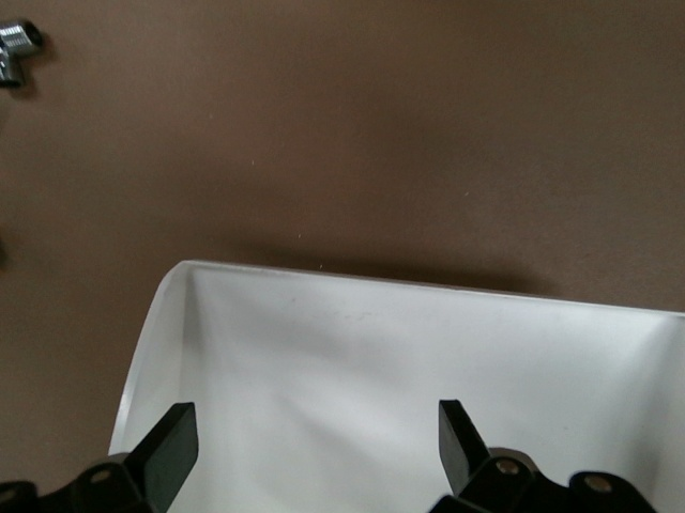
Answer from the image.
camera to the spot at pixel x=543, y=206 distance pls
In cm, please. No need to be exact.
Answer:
28 cm.
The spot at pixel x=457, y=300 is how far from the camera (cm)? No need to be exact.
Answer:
20 cm.
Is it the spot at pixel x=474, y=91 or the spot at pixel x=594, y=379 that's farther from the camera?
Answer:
The spot at pixel x=474, y=91.
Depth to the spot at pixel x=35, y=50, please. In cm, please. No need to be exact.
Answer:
29 cm.
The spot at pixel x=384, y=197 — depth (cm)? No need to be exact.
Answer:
28 cm.
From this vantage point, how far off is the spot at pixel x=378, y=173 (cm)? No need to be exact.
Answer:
28 cm.
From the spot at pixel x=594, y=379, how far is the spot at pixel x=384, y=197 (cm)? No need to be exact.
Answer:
16 cm.
